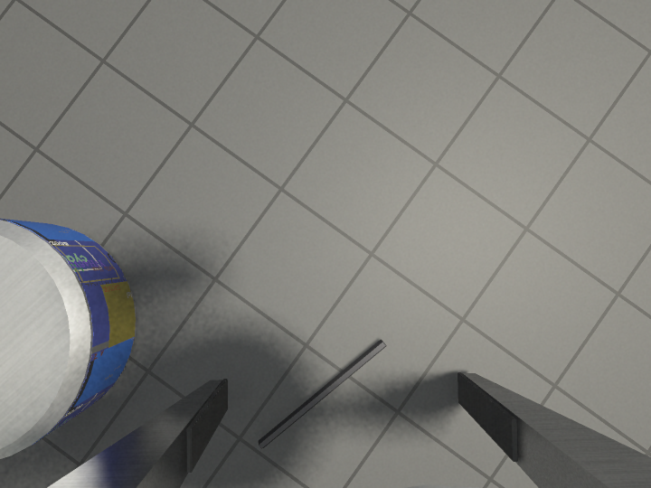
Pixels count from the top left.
> How do pixel 101,84 and the can at 57,328 compare, which is closer to the camera? Answer in a sentence.
Between pixel 101,84 and the can at 57,328, the one closer to the camera is the can at 57,328.
> please estimate depth for pixel 141,301
Answer in centimetres. Tell me briefly.
In camera coordinates, pixel 141,301 has a depth of 14.2 centimeters.
> Are the camera and pixel 90,49 separated by more than 32 centimeters?
nope
> Depth to pixel 190,133, please. Answer in centimetres. Tell me briefly.
Pixel 190,133 sits 14.5 centimeters from the camera.
> I'm wondering how far pixel 90,49 is from the can at 57,328. Answer in centimetres. Tell me briefly.
From the can at 57,328 to pixel 90,49 it is 12.3 centimeters.
> Pixel 141,301 from pixel 190,133, distance (centimetres)? Answer in a sentence.
In the real scene, pixel 141,301 and pixel 190,133 are separated by 7.8 centimeters, point to point.
> In this picture, how far from the camera is pixel 99,433 (centimetres)? Answer in a sentence.
Seen from the camera, pixel 99,433 lies at a depth of 14.1 centimeters.
